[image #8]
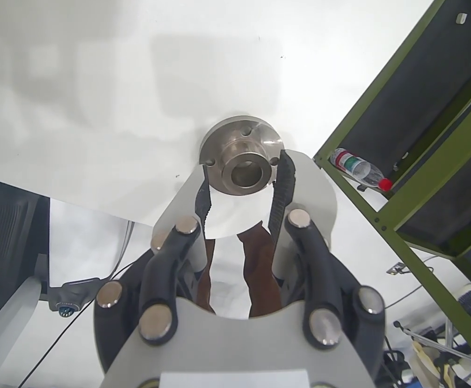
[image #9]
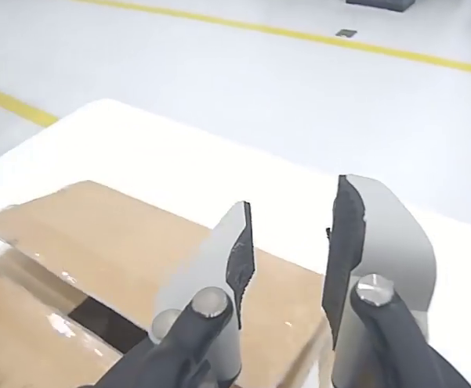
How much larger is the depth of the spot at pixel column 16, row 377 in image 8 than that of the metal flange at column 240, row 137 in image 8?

roughly 1.421 metres

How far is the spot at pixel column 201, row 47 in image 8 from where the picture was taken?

roughly 0.109 metres

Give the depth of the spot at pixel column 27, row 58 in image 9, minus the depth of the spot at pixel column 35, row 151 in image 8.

2.589 metres

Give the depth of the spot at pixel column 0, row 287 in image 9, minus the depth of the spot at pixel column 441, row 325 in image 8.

-2.142 metres

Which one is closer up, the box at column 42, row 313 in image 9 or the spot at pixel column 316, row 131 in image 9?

the box at column 42, row 313 in image 9

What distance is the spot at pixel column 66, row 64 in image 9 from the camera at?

roughly 2.556 metres

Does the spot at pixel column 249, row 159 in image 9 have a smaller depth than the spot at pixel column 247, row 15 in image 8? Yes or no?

no

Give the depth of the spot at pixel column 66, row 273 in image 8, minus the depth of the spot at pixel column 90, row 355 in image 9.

0.323 metres

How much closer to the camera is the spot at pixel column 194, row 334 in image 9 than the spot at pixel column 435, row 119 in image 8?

0.637 metres

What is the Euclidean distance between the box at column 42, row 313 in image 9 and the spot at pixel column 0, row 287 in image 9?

roughly 0.054 metres

